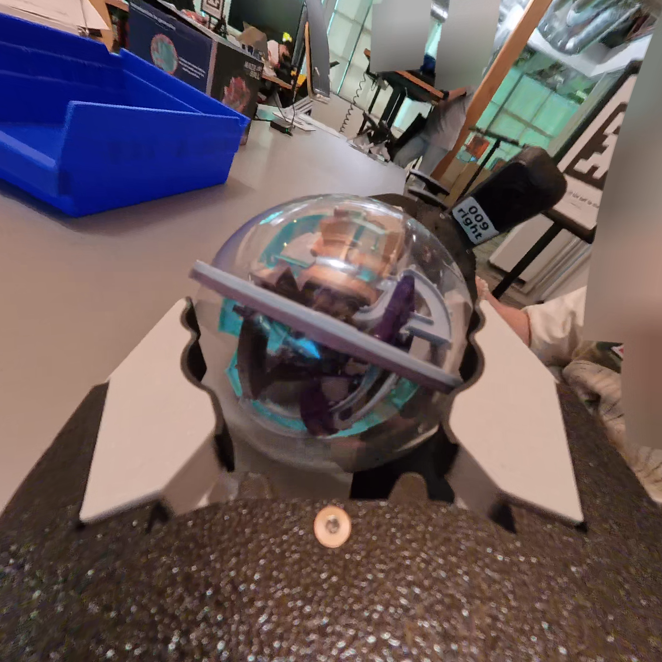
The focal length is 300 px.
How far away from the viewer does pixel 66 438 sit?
7.0 cm

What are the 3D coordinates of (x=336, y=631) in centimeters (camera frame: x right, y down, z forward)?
(0.1, 4.0, 4.1)

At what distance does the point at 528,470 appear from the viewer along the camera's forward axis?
0.06 m

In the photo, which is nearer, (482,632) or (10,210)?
(482,632)

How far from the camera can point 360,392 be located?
0.386 feet

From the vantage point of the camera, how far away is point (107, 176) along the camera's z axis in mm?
281

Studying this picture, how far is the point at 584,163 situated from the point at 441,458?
2.912ft

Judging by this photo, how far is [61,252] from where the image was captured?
0.24 m

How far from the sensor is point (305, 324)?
10.2cm

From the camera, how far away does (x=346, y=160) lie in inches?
45.56

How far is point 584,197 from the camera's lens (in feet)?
2.09

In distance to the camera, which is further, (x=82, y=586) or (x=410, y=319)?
(x=410, y=319)

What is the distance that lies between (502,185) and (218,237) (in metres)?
0.30

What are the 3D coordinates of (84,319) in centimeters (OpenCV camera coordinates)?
(-17.4, -0.9, 21.2)

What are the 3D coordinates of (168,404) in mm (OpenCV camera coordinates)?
(-42, 19, 77)

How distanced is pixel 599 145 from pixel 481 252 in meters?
4.21

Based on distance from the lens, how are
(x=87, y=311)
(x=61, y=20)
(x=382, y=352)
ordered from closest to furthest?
(x=382, y=352) < (x=87, y=311) < (x=61, y=20)

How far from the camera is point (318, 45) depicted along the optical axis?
117.2 centimetres

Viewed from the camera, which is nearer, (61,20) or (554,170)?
(554,170)

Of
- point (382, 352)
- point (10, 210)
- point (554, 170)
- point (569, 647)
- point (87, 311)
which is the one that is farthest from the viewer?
point (10, 210)

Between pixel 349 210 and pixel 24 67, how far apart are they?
48.3 cm

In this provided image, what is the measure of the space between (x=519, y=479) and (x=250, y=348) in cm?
9.6

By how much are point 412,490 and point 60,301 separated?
0.27 meters
